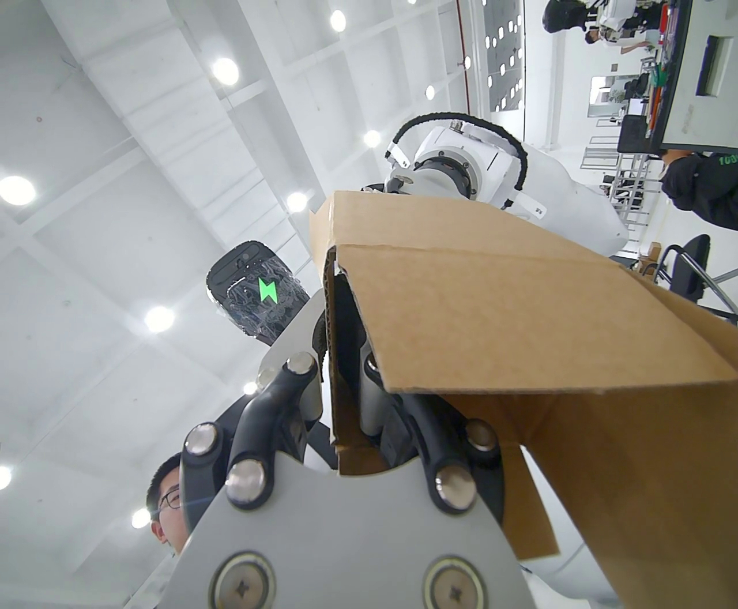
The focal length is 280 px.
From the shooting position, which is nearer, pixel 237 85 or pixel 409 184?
pixel 409 184

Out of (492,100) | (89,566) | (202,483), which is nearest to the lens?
(202,483)

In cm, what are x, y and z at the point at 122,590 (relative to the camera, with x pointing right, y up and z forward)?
(-389.8, -493.5, 414.6)

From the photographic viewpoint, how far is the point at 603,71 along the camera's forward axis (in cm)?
385.9

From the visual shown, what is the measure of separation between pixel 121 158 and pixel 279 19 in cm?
271.1

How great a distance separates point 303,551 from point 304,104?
15.186 feet

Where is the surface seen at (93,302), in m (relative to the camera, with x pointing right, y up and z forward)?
(-3.410, -0.051, 3.522)

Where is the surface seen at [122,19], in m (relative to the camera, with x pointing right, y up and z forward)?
(-2.755, 3.336, 2.916)

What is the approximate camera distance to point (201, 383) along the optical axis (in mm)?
4064

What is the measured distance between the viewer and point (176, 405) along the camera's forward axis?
158.16 inches

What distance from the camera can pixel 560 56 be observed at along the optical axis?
13.896 ft

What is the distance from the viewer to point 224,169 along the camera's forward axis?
12.067ft

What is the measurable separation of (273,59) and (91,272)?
3.630 metres

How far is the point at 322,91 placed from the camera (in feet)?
12.466

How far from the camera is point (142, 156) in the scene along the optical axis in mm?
3460

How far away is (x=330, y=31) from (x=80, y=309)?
505.6 centimetres

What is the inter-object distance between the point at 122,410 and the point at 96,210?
2.707 m

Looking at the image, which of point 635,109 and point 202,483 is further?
point 635,109

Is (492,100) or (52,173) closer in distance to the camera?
(52,173)

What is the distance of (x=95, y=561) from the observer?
392.8 centimetres

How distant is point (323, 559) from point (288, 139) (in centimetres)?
448.3

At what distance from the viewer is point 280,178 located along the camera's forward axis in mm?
4007

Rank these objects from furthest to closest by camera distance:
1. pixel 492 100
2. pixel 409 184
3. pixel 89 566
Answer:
pixel 492 100
pixel 89 566
pixel 409 184
